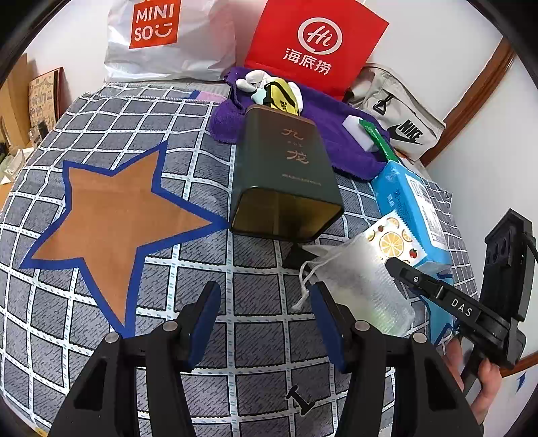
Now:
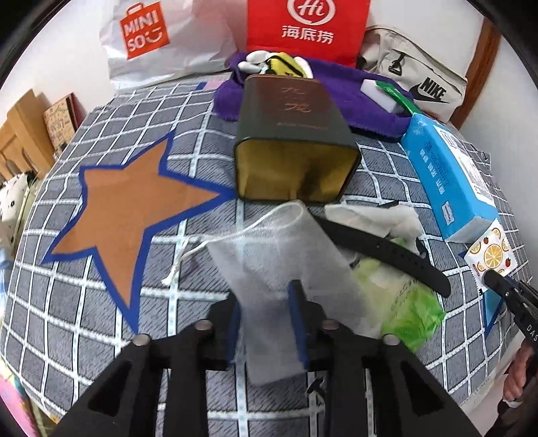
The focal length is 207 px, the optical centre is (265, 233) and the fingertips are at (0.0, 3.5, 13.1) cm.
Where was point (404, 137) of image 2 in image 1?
[375, 179]
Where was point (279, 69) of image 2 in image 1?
[276, 97]
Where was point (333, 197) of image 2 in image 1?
[308, 236]
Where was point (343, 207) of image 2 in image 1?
[317, 248]
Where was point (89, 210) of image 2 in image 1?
[74, 216]
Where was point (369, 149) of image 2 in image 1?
[343, 189]
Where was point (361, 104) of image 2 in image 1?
[344, 146]
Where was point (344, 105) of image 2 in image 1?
[331, 147]
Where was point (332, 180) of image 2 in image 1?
[311, 224]
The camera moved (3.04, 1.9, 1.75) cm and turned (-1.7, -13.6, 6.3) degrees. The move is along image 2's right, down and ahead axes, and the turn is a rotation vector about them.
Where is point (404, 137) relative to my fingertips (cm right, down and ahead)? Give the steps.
Match in image 1: (375, 179)
Lens distortion: too large to triangulate
Estimated depth ≈ 21.2 cm
Right of the camera ≈ 18.9 cm
Down from the camera ≈ -13.1 cm
Offset = (right, down, depth) − fingertips = (18.9, -13.1, 21.2) − (0.0, 3.5, 13.1) = (18.9, -16.6, 8.1) cm
Between the fingers? no
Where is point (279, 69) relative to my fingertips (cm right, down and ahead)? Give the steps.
Match in image 1: (276, 97)
Lens distortion: too large to triangulate
Estimated depth ≈ 20.3 cm
Right of the camera ≈ 1.7 cm
Down from the camera ≈ -21.0 cm
Offset = (right, down, depth) − fingertips = (1.7, -21.0, 20.3) − (0.0, 3.5, 13.1) = (1.7, -24.5, 7.2) cm
Between the fingers? no
